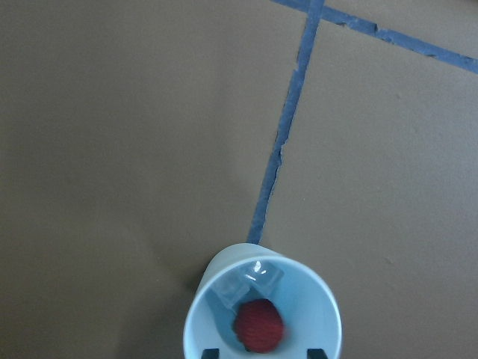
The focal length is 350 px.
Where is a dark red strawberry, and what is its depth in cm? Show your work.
Pixel: (258, 327)
Edge pixels: (239, 338), (279, 315)
Apparent size = sqrt((279 - 239)^2 + (338 - 315)^2) = 46 px
Real size ≈ 3.0 cm
Depth = focal length * real size / apparent size = 350 * 3.0 / 46 = 22.8 cm
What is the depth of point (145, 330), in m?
0.241
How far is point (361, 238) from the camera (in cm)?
26.1
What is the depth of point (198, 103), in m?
0.241
